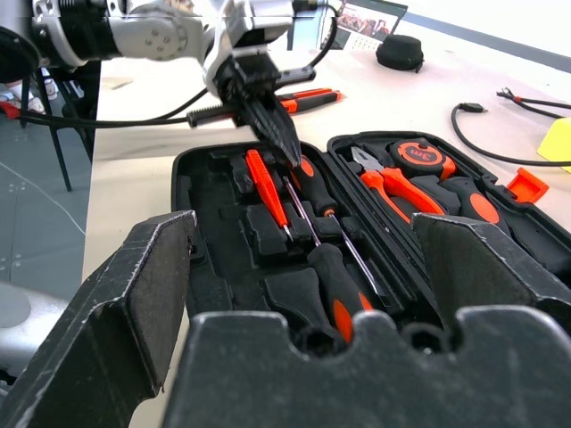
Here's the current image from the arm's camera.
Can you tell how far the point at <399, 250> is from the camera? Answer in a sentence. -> The camera is 25.0 cm from the point at <399, 250>.
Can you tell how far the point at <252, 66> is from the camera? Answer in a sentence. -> The camera is 29.4 cm from the point at <252, 66>.
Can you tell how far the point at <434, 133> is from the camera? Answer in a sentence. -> The camera is 47.8 cm from the point at <434, 133>.
